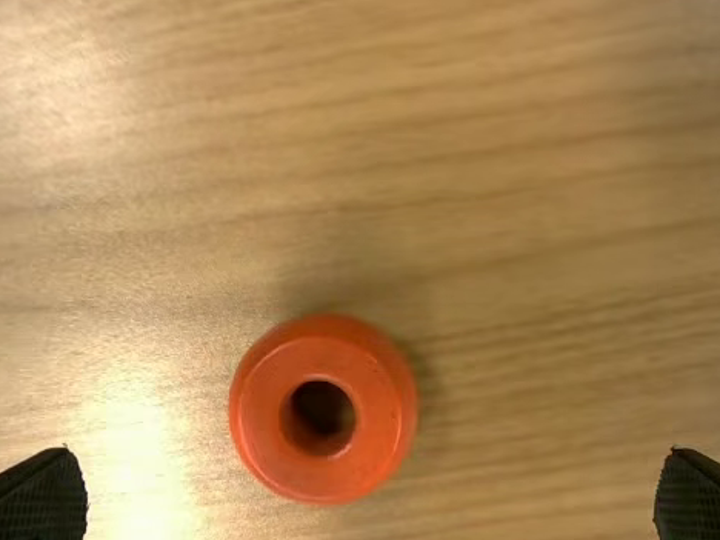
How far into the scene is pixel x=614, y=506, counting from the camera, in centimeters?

Roughly 15.0 cm.

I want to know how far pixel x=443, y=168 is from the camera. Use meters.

Around 0.149 m.

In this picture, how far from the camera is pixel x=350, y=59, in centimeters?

About 15.0 cm from the camera.

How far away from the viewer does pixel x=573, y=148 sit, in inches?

I'd say 5.8 in.

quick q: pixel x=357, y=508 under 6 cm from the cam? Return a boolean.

False

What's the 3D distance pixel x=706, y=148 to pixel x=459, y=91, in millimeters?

approx 63 mm

